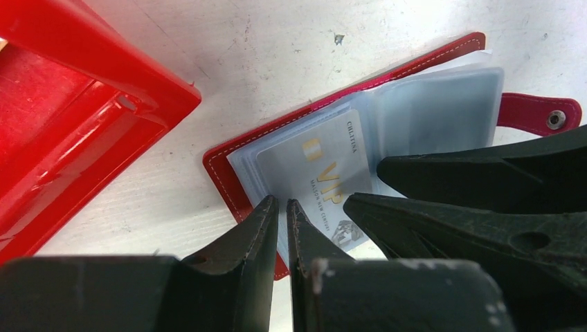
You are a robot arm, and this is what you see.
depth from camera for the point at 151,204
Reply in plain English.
Close to 0.149 metres.
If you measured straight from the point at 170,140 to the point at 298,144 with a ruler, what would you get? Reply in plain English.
Around 0.059 metres.
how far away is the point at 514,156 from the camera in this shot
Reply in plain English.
Depth: 0.126 metres.
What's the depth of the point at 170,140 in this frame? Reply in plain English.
About 0.136 metres from the camera.
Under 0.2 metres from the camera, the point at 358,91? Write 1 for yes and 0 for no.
1
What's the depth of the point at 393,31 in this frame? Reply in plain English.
Somewhere near 0.143 metres.
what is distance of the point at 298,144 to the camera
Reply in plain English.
Around 0.142 metres.
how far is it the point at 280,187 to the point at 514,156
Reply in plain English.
They're about 0.104 metres apart.
